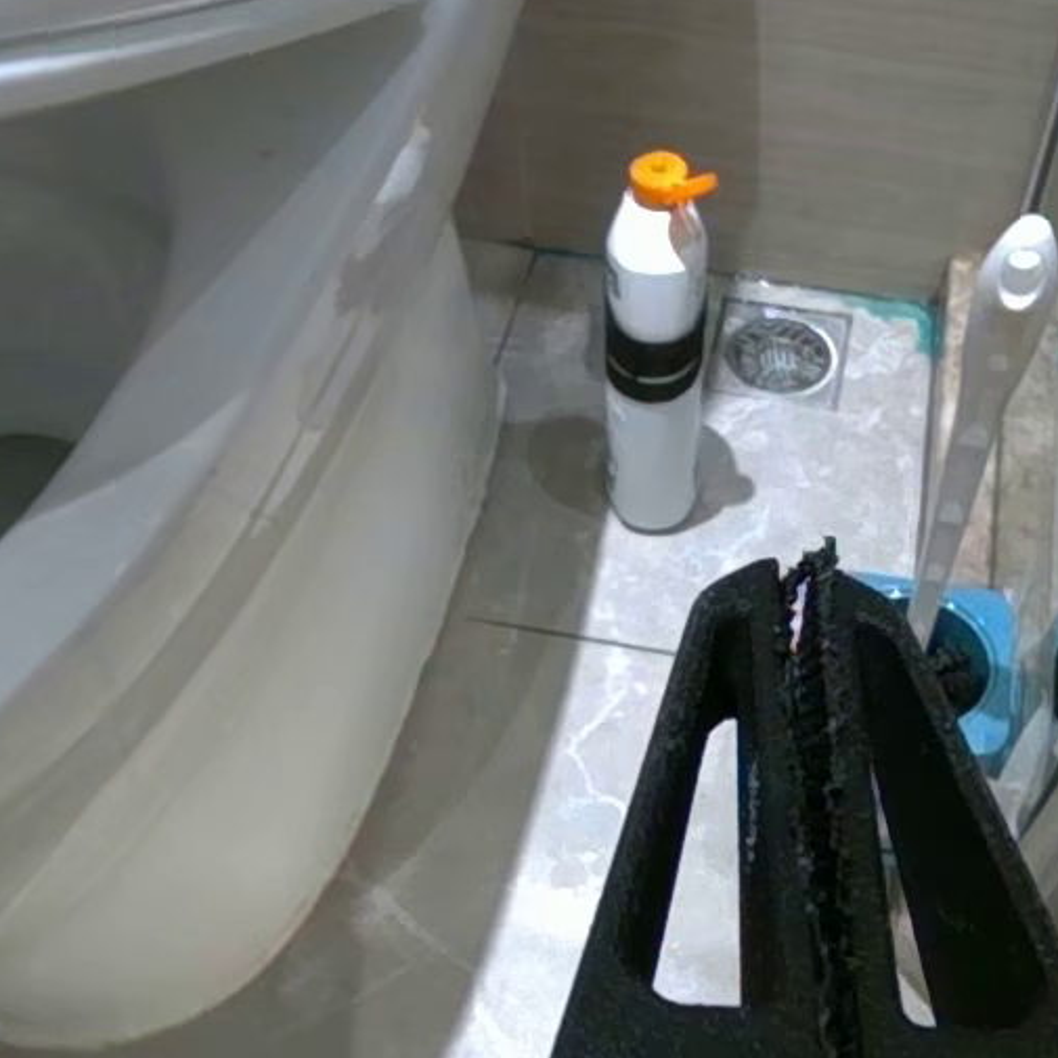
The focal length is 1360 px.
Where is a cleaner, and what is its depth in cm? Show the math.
Location: (656, 336)
Edge pixels: (603, 339), (706, 345)
Size in the image = √((706 - 603)² + (345 - 339)²) = 103 px
True size ≈ 6.1 cm
Distance = focal length · true size / size in the image = 1360 · 6.1 / 103 = 80.5 cm
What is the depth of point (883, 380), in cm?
102.4
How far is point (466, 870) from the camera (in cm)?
80.1
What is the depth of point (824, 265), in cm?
106.0
